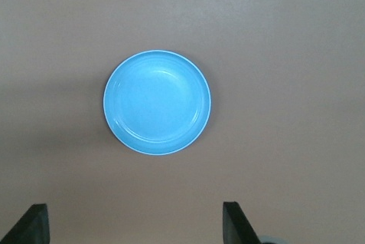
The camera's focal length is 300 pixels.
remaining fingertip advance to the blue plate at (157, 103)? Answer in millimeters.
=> 401 millimeters
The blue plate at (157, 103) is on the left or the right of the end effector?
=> Right
